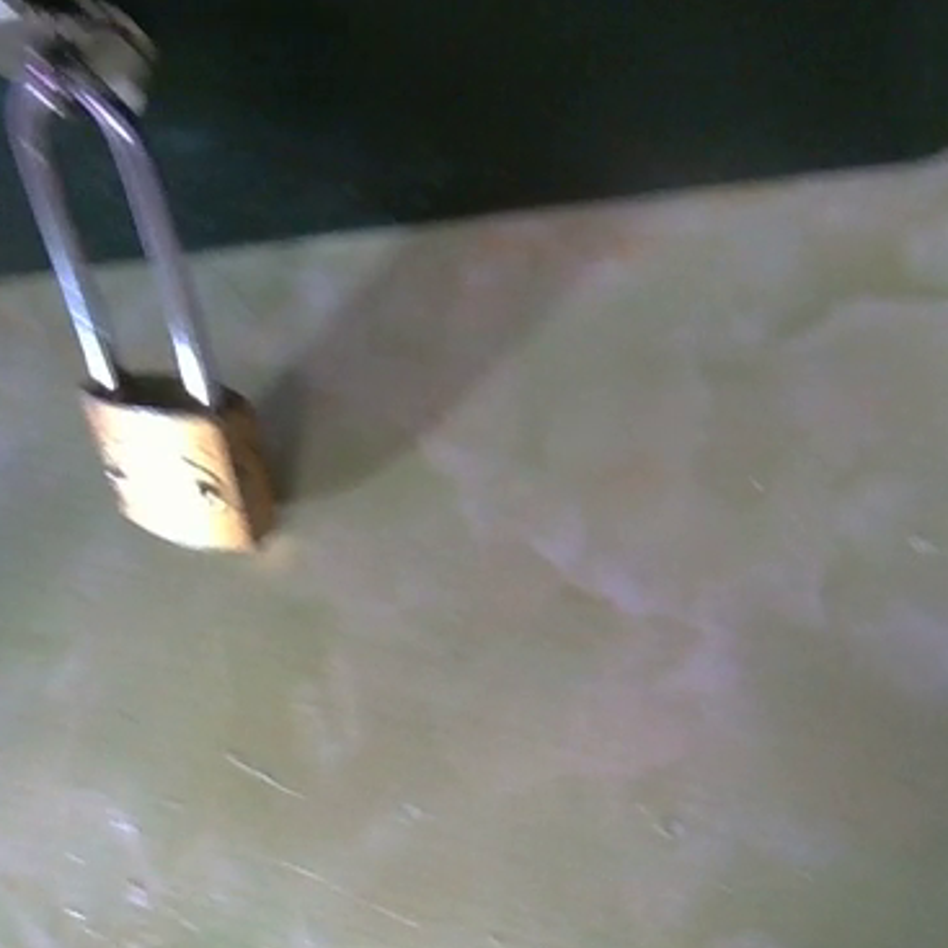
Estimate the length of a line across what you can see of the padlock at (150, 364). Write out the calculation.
Physical size ≈ 7.5 cm
Edges: (36, 49), (218, 549)
Apparent size = √((218 - 36)² + (549 - 49)²) = 532 px
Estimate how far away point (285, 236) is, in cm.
18.5
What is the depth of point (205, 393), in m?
0.16
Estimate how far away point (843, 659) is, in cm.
14.3
